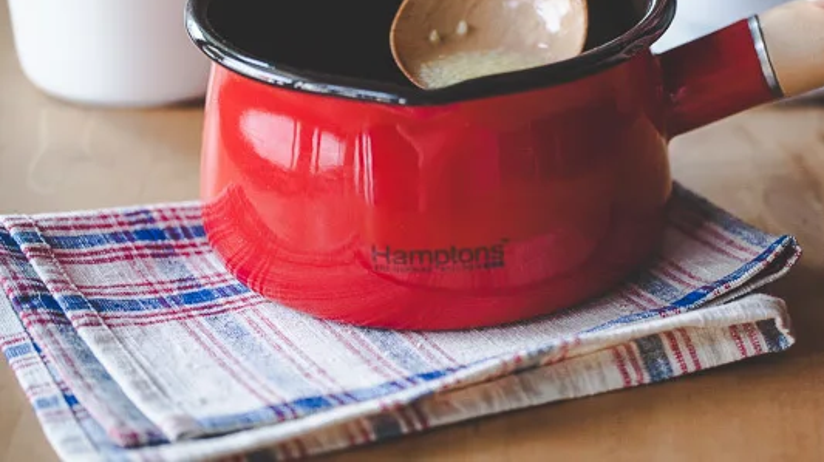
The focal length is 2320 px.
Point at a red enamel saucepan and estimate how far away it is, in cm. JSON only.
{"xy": [464, 149], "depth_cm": 67.4}
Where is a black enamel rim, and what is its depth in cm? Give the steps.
Pixel: (439, 95)
Edge pixels: (184, 20), (671, 11)
Apparent size = sqrt((671 - 184)**2 + (20 - 11)**2) = 487 px
True size ~ 14.7 cm
Distance = focal length * true size / apparent size = 2320 * 14.7 / 487 = 70.0 cm
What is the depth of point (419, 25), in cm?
75.6
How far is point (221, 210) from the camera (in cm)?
71.6
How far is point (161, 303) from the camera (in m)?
0.714
